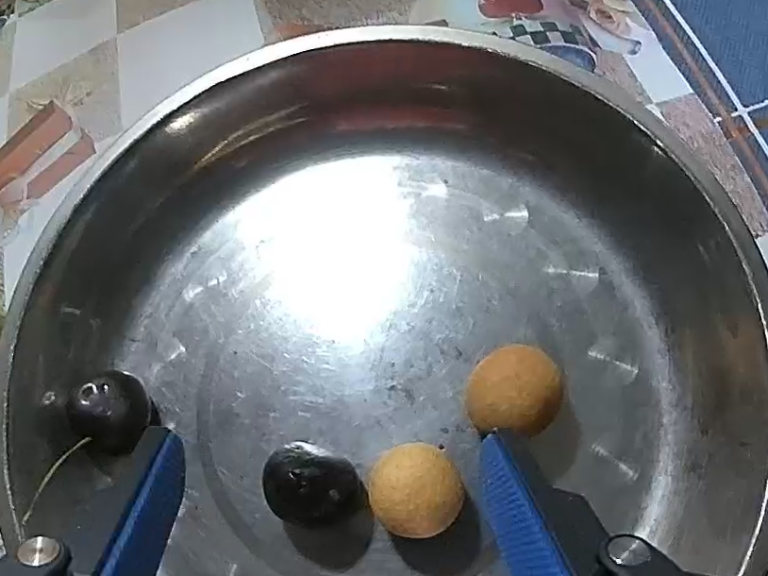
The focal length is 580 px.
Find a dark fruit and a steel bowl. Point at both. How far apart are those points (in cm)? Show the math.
Dark fruit: pixel (311, 486), depth ≈ 14.8 cm
Steel bowl: pixel (317, 234), depth ≈ 19.4 cm
Gap across the image ≈ 7.1 cm
Depth gap = 19.4 - 14.8 = 4.6 cm
Distance = √(gap across the image² + depth gap²) = √(7.1² + 4.6²) = 8.5 cm
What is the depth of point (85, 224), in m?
0.182
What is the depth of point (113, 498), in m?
0.087
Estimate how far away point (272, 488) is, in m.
0.151
